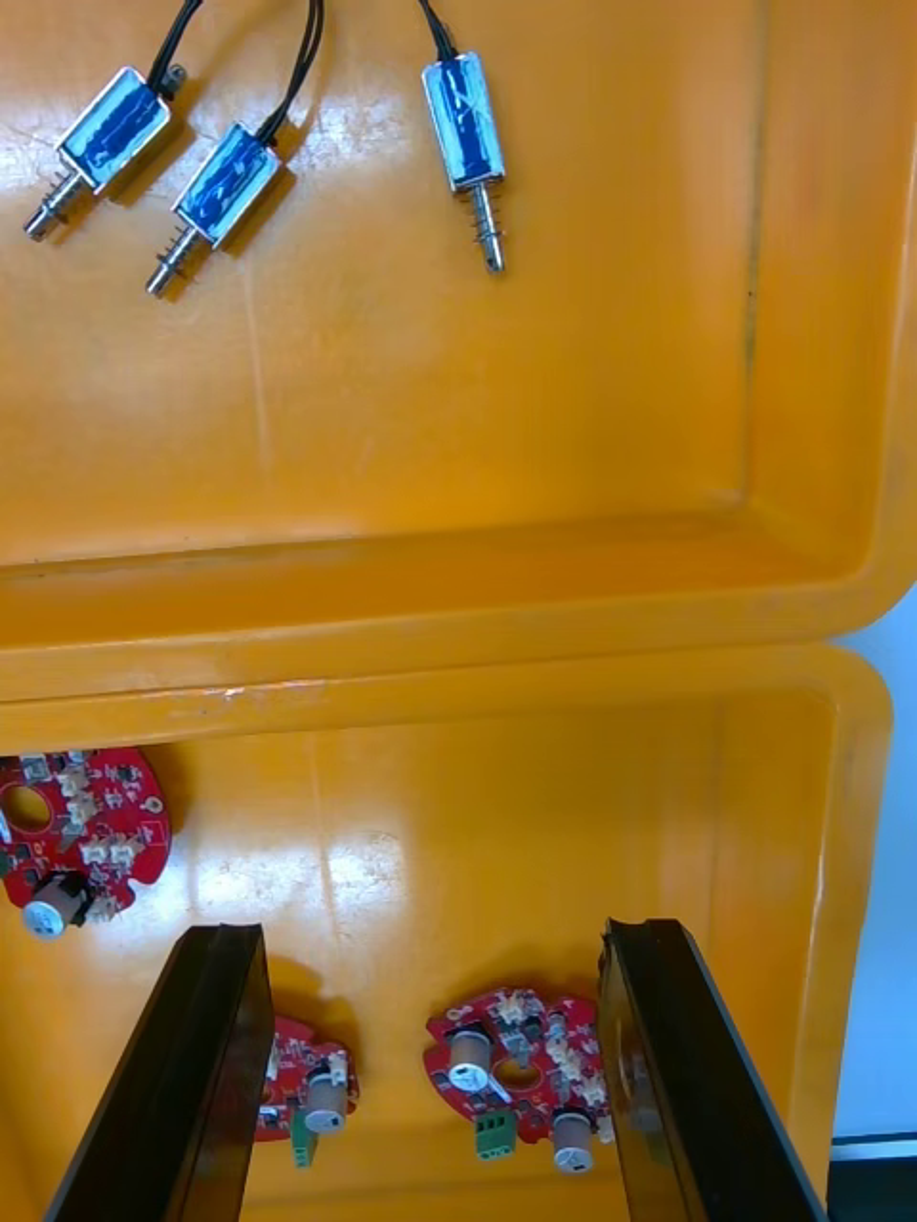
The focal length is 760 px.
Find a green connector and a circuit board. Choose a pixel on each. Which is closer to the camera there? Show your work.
Green connector: pixel (495, 1135), depth ≈ 30.6 cm
Circuit board: pixel (113, 821), depth ≈ 25.1 cm
Depths: 25.1 < 30.6
Closer to the camera: circuit board
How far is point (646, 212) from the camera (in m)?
0.215
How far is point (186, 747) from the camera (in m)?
0.260
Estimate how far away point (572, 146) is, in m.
0.210
